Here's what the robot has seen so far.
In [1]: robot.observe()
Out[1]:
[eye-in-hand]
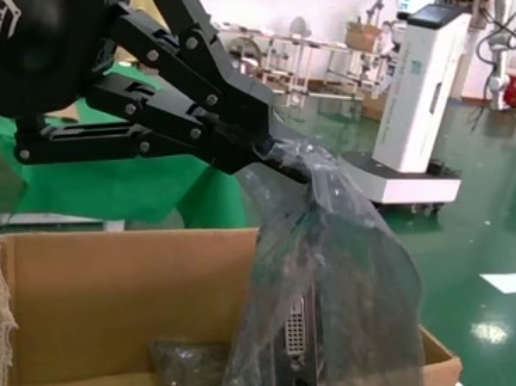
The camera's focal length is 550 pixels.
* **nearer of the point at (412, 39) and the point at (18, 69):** The point at (18, 69).
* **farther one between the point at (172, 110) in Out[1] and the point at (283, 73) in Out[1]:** The point at (283, 73) in Out[1].
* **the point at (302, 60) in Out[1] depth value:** 19 feet.
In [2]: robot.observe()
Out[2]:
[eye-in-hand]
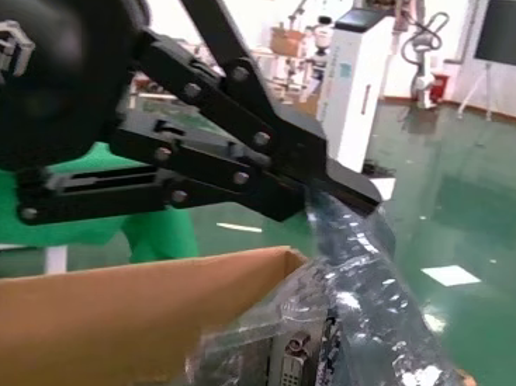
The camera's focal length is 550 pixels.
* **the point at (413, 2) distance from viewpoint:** 10 feet.
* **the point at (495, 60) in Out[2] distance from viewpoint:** 22 feet.
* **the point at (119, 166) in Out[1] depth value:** 4 feet.
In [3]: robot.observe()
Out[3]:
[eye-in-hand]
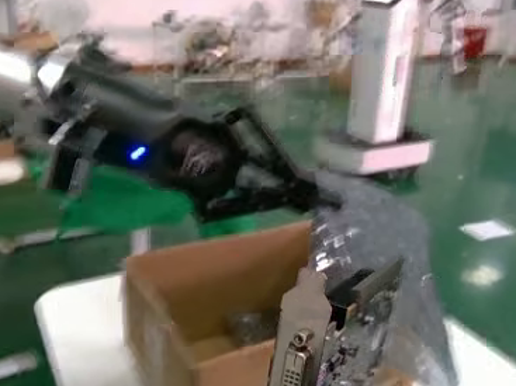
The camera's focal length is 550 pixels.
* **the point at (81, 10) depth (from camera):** 18 feet.
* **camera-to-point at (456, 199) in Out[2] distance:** 13 feet.
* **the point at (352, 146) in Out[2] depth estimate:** 10 feet.
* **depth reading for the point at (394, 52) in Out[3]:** 11 feet.
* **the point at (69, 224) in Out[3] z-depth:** 5 feet.
